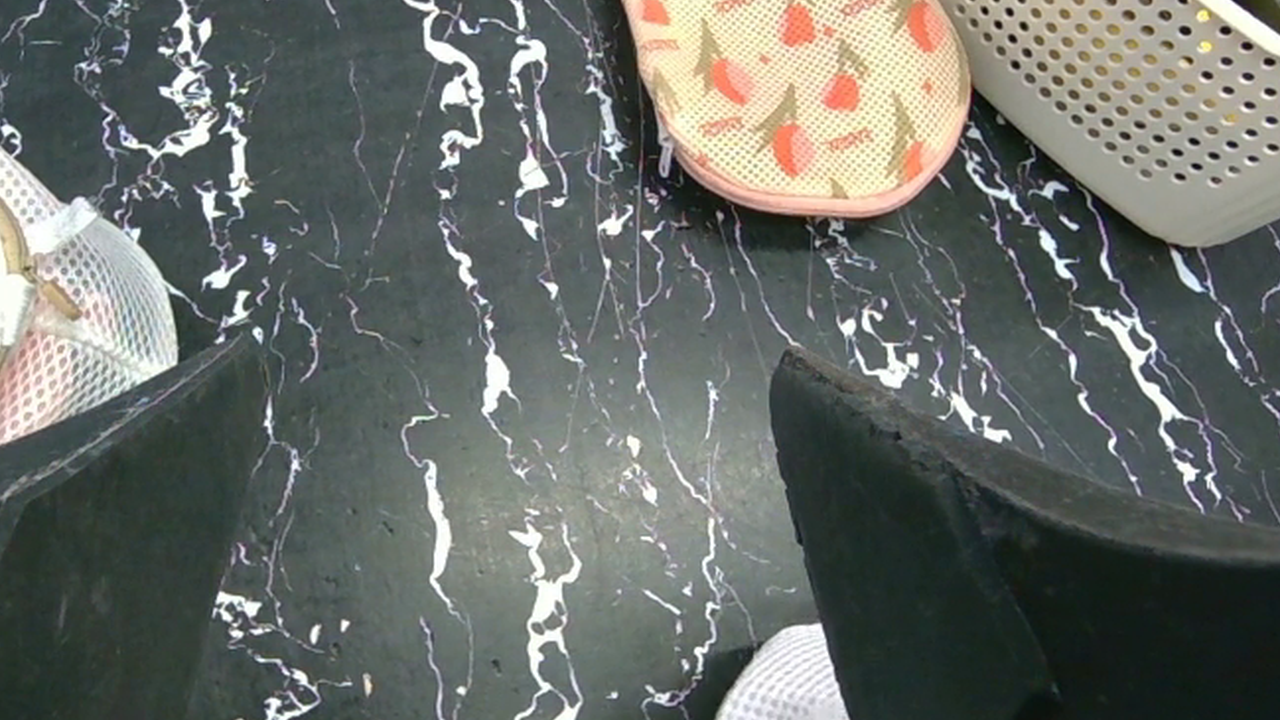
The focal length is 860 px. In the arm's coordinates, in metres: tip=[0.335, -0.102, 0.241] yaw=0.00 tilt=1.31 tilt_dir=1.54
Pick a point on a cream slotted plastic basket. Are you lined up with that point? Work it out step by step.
Cream slotted plastic basket: pixel (1200, 115)
Where the gripper would land if lowered straight down: (462, 537)
Error right in the picture ≈ 0.322 m
Error up in the picture ≈ 0.174 m
Picture right, in the arm's axes = (cos(yaw), sin(yaw)) = (cos(0.00), sin(0.00)) = (1.000, 0.000)
Picture up, in the arm's axes = (-sin(yaw), cos(yaw)) = (0.000, 1.000)
Move = error right * picture right + error up * picture up = 0.322 * (1.000, 0.000) + 0.174 * (0.000, 1.000) = (0.322, 0.174) m
New position = tip + move = (0.335, -0.102) + (0.322, 0.174) = (0.657, 0.072) m
Distance to move = sqrt(0.322^2 + 0.174^2) = 0.366 m
Lined up (within 0.02 m)? 0.366 >= 0.02, so no
